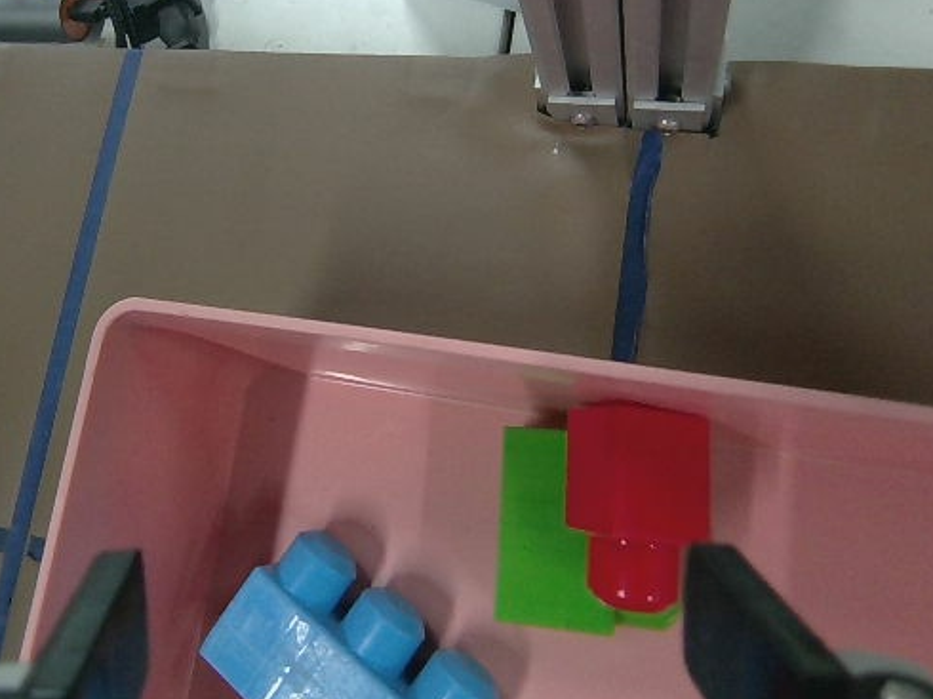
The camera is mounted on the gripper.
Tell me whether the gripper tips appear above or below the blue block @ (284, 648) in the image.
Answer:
above
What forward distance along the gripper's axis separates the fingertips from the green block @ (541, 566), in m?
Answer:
0.130 m
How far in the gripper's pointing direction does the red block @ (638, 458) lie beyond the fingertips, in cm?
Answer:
11.3 cm
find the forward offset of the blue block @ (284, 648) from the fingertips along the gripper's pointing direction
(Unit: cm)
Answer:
14.6 cm
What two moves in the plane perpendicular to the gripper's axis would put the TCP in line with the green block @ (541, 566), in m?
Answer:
0.053 m to the right, 0.060 m down
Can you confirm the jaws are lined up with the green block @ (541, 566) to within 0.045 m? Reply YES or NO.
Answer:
NO
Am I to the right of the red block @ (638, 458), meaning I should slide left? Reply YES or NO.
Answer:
NO
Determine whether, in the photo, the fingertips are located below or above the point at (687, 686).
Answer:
above
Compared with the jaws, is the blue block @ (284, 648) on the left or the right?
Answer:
left
